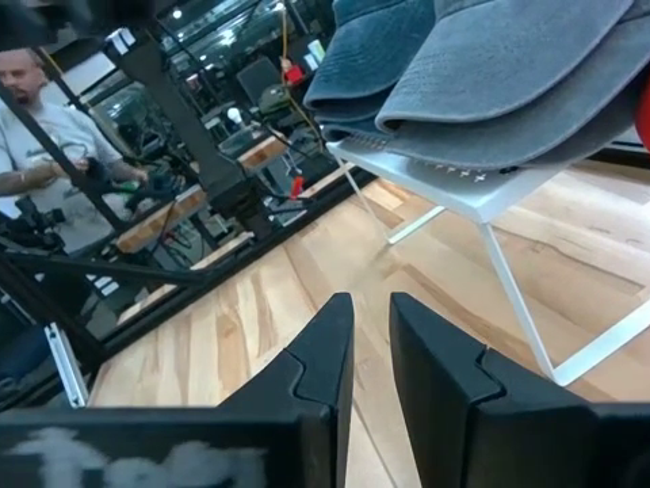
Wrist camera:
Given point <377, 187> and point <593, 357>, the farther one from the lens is point <377, 187>.
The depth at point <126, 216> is 80.0 inches.
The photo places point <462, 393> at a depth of 2.5 inches.
